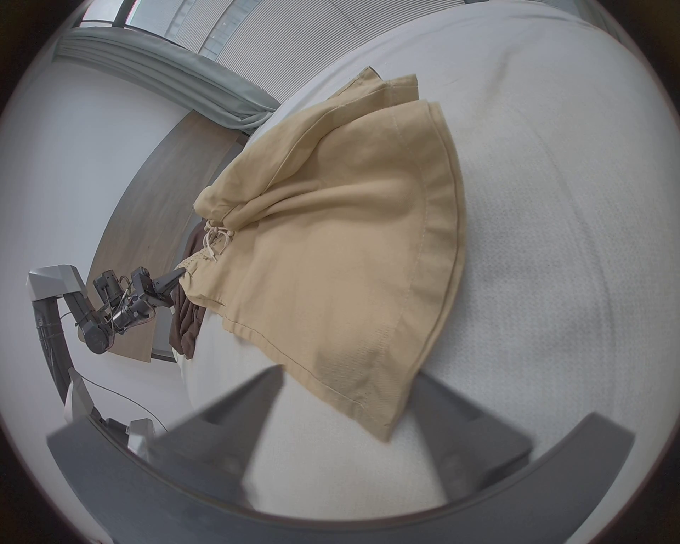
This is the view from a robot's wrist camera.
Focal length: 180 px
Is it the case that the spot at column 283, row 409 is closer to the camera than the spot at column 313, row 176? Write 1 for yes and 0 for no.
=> 1
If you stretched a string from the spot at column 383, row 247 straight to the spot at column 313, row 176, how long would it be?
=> 9.5 centimetres
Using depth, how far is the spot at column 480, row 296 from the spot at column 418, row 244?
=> 3.9 centimetres
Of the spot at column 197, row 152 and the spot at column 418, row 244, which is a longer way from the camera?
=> the spot at column 197, row 152
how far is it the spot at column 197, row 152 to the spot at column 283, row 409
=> 131.3 centimetres
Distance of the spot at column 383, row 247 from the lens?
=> 10.2 centimetres
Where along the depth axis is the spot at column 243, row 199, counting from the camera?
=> 19.7 centimetres
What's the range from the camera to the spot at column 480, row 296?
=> 6.3 centimetres
